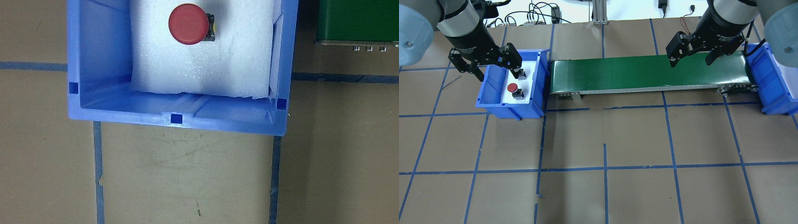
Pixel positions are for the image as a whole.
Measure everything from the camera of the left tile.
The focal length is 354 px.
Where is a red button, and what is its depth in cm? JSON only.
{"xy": [188, 22], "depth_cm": 33.4}
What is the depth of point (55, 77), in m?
0.456
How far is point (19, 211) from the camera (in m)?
0.494
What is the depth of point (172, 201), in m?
0.487
